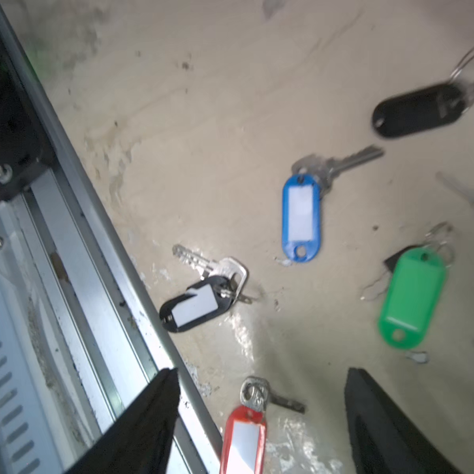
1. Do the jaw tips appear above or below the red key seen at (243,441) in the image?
Above
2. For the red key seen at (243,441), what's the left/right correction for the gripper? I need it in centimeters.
1.1 centimeters left
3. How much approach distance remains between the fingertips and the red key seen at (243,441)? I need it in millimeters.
Approx. 19 millimeters
